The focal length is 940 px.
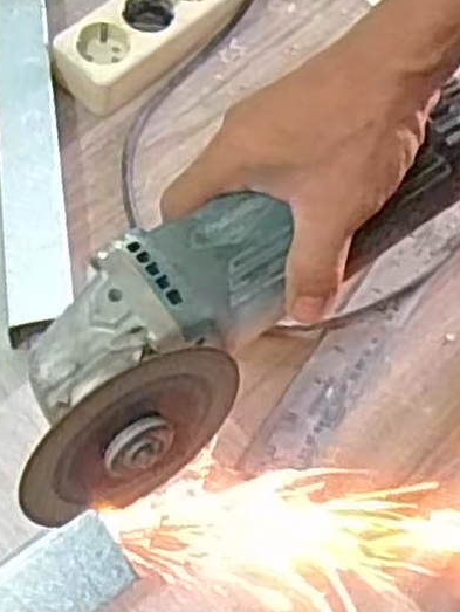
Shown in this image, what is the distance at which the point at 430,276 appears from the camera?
623 millimetres

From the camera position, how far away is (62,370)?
37.7cm

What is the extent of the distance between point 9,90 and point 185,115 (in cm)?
12.6

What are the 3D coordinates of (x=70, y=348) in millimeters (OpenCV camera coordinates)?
(-65, 17, 380)

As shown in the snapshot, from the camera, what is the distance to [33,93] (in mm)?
598

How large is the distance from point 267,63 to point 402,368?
24.5cm

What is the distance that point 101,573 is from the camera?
0.398 m

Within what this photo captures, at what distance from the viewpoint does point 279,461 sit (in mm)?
556

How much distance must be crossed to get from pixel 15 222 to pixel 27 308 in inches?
2.23

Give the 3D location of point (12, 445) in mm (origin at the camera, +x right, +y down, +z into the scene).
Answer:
(-124, 79, 537)

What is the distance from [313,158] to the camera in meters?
0.388

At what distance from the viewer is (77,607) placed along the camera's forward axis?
0.395m

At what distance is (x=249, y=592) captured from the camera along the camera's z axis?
0.523 m

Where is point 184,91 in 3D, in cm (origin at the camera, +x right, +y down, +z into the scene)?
(-3.2, -15.3, 65.9)

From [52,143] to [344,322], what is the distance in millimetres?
217

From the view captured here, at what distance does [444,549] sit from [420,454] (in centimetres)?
5.4

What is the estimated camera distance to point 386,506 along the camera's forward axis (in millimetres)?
552

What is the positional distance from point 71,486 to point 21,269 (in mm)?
200
